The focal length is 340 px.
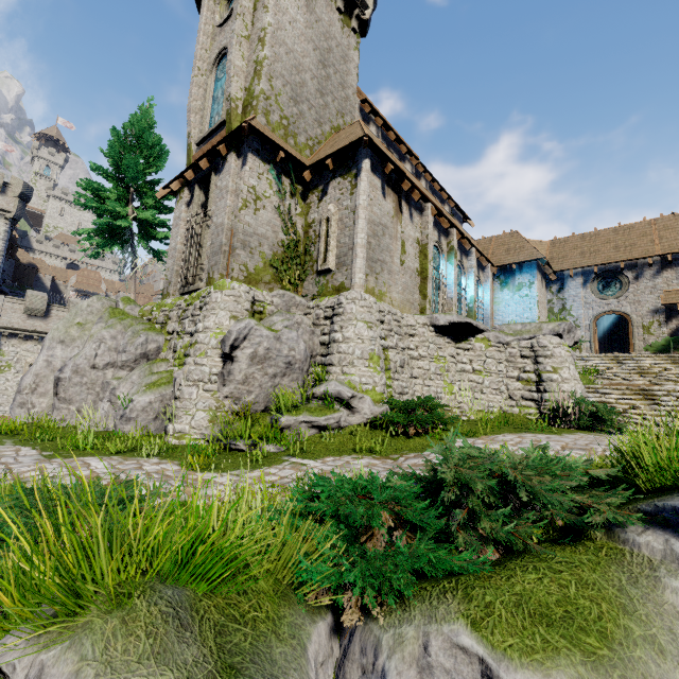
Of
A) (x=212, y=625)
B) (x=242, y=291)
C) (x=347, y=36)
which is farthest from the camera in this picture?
(x=347, y=36)

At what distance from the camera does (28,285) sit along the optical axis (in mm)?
62250

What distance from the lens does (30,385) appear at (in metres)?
13.5

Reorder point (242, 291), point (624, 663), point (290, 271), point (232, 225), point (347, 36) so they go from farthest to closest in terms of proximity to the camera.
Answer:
1. point (347, 36)
2. point (290, 271)
3. point (232, 225)
4. point (242, 291)
5. point (624, 663)

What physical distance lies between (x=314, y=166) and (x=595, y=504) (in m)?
14.1

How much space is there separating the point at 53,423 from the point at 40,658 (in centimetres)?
1174

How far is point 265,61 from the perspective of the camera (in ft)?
44.1

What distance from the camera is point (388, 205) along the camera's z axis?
46.4 feet

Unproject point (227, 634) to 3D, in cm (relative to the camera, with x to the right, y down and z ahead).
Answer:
(-74, 194, 223)

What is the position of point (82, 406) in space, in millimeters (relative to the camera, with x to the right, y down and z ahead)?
(-8869, 2322, 11703)

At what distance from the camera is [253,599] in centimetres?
265

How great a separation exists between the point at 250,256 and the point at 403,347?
664cm

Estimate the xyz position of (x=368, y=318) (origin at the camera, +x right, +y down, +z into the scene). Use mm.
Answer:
(949, -673, 11047)

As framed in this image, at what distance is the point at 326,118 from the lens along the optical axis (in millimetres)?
16031

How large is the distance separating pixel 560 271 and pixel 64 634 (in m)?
28.0

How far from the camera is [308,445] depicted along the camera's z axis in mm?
8078

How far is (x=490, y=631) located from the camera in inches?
98.2

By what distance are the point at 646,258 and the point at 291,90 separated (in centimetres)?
2249

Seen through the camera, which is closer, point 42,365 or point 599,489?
point 599,489

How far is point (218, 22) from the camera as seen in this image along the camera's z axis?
52.4 feet

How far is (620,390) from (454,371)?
23.8 feet

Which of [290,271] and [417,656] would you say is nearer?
[417,656]

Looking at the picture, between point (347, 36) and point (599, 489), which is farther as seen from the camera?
point (347, 36)
